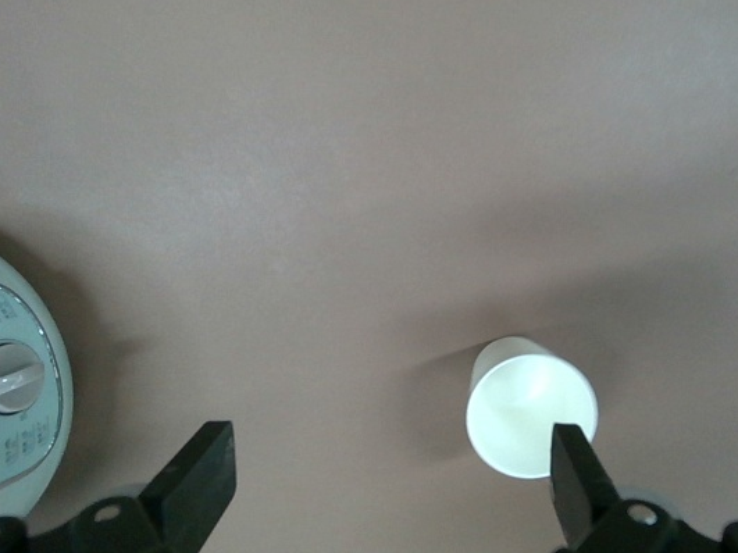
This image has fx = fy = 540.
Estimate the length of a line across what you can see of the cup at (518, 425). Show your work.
Actual span ≈ 7.8 cm
Opposite edges: (494, 469), (558, 356)
Span in the image = √((558 − 494)² + (469 − 356)²) = 130 px
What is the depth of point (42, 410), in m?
0.324
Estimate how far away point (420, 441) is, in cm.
40.5
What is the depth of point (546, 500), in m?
0.413
